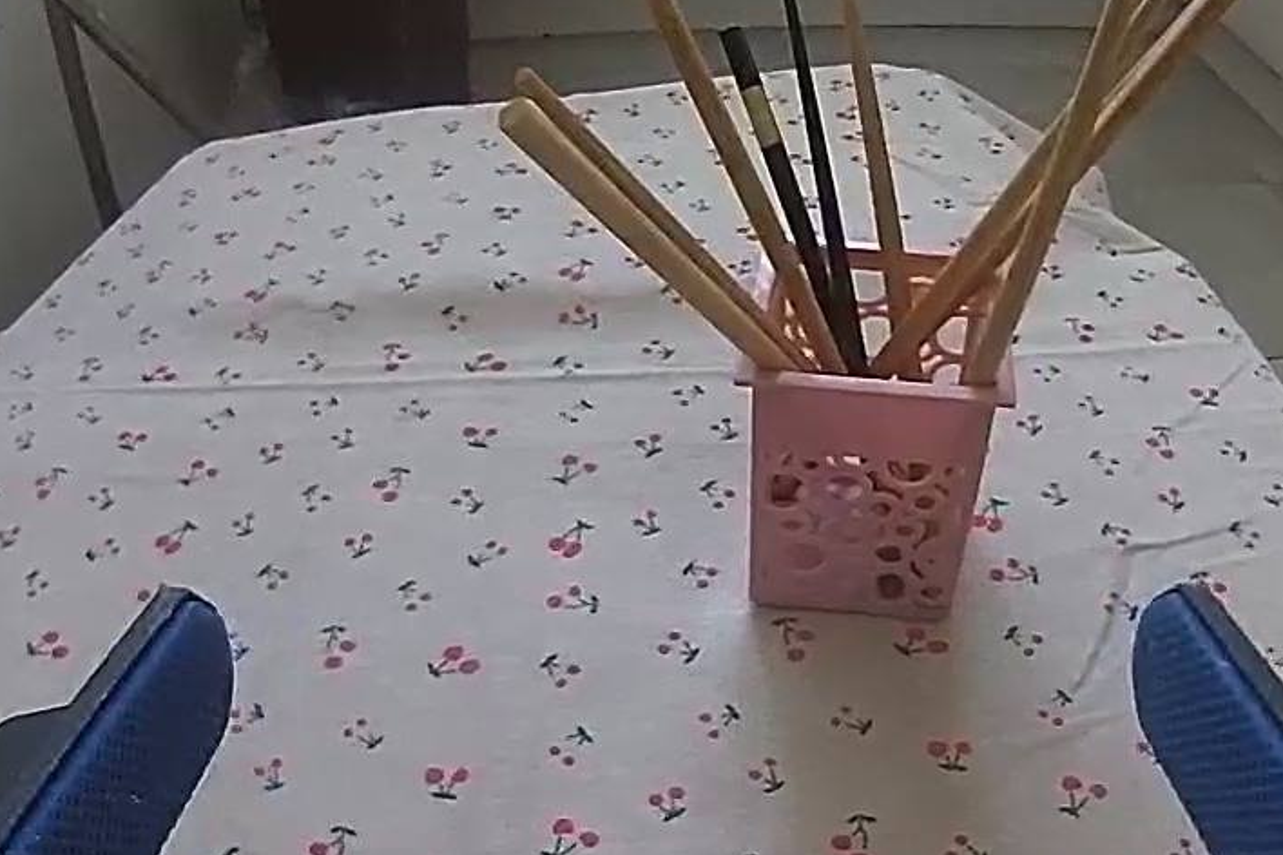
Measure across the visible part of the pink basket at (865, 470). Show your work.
Actual size ≈ 6.8 cm
Edge pixels: (751, 465), (984, 456)
Size in pixels = √((984 - 751)² + (465 - 456)²) = 233 px
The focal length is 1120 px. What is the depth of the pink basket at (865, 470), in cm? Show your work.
Depth = focal length × actual size / size in pixels = 1120 × 6.8 / 233 = 32.7 cm
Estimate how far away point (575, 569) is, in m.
0.379
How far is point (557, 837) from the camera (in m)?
0.293
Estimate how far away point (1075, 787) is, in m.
0.300
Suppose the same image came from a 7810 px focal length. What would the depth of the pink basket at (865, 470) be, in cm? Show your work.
Depth = focal length × actual size / size in pixels = 7810 × 6.8 / 233 = 227.9 cm
